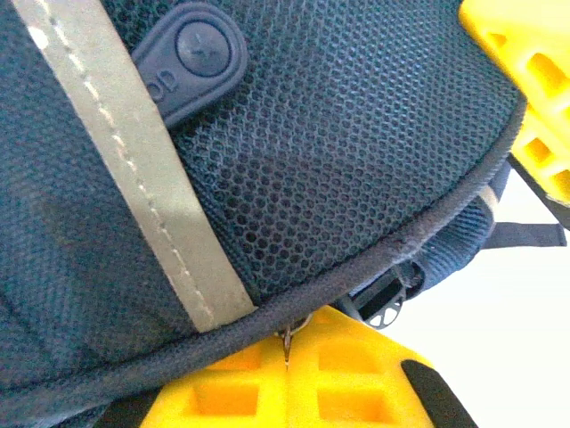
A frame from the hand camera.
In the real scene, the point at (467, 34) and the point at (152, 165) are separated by 3.2 in, point to point.
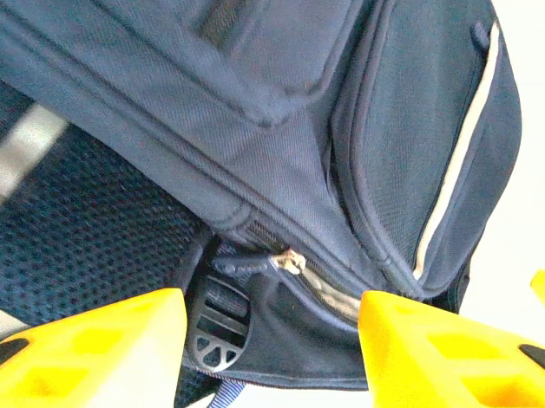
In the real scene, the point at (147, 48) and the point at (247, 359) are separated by 5.1 in, point to point.
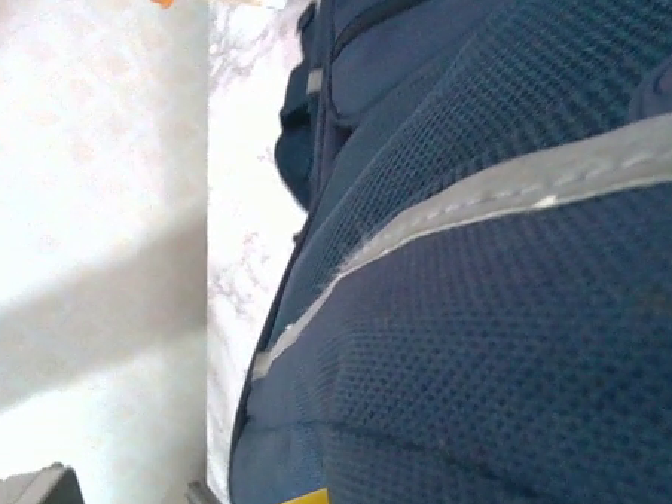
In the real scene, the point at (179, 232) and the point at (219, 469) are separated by 11.1 in, point to point.
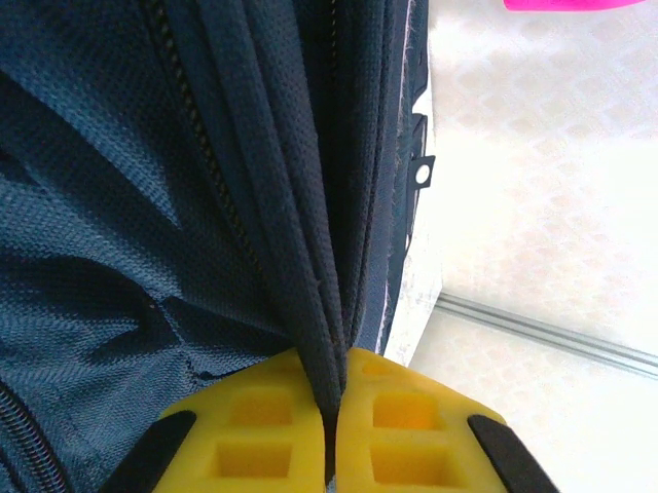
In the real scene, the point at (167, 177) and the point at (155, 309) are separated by 1.3 in, point to point.
